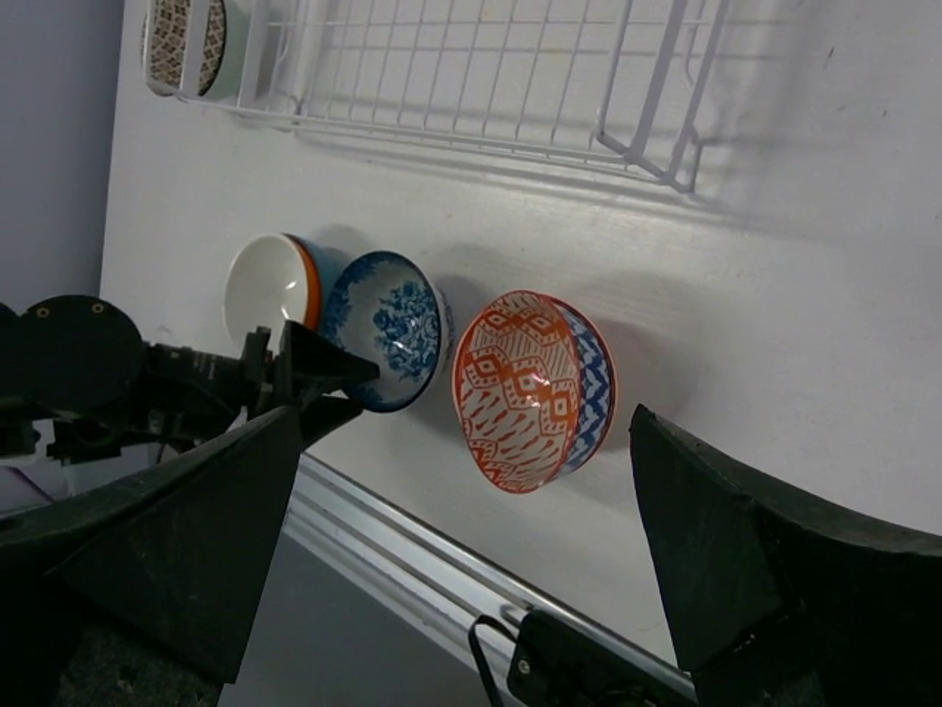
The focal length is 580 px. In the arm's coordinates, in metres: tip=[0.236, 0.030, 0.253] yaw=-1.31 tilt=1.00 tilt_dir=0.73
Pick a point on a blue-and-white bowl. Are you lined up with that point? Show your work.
Blue-and-white bowl: at (387, 315)
Going straight down, the gripper lands at: (708, 372)
Gap right in the picture: about -0.249 m
Gap up in the picture: about 0.037 m
Picture right, in the arm's axes = (cos(yaw), sin(yaw)) = (cos(-1.31), sin(-1.31)) = (0.258, -0.966)
Picture up, in the arm's axes = (-sin(yaw), cos(yaw)) = (0.966, 0.258)
Move = gap right * picture right + gap up * picture up = -0.249 * (0.258, -0.966) + 0.037 * (0.966, 0.258) = (-0.029, 0.250) m
New position = tip + move = (0.236, 0.030) + (-0.029, 0.250) = (0.207, 0.280) m
Length of the move = sqrt((-0.029)^2 + 0.250^2) = 0.252 m
Lined up (within 0.02 m)? 0.252 >= 0.02, so no
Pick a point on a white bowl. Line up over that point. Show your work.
White bowl: at (267, 286)
Going straight down, the gripper lands at: (708, 372)
Gap right in the picture: about -0.385 m
Gap up in the picture: about 0.067 m
Picture right, in the arm's axes = (cos(yaw), sin(yaw)) = (cos(-1.31), sin(-1.31)) = (0.258, -0.966)
Picture up, in the arm's axes = (-sin(yaw), cos(yaw)) = (0.966, 0.258)
Move = gap right * picture right + gap up * picture up = -0.385 * (0.258, -0.966) + 0.067 * (0.966, 0.258) = (-0.035, 0.389) m
New position = tip + move = (0.236, 0.030) + (-0.035, 0.389) = (0.201, 0.419) m
Length of the move = sqrt((-0.035)^2 + 0.389^2) = 0.391 m
Lined up already (within 0.02 m)? 0.391 >= 0.02, so no
